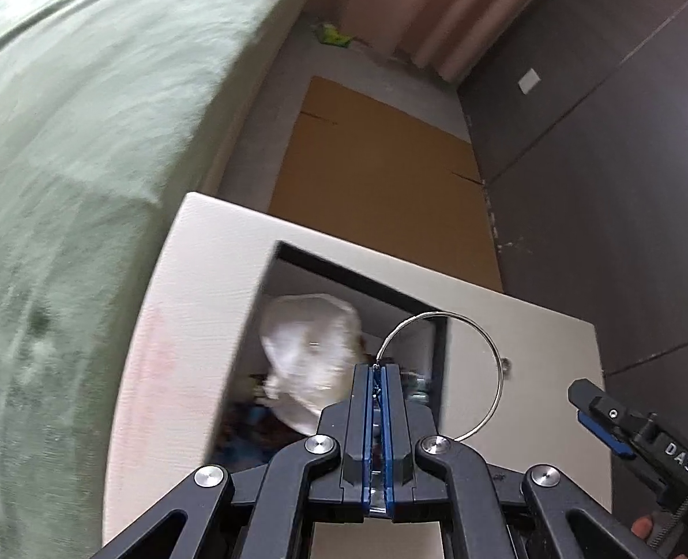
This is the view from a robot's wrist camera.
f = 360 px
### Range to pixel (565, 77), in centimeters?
It's 80.9 cm away.

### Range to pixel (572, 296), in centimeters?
It's 70.5 cm away.

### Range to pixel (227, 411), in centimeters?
It's 15.3 cm away.

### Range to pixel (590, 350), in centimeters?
It's 31.7 cm away.

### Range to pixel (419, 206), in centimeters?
It's 95.8 cm away.

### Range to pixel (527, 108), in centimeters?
It's 97.0 cm away.

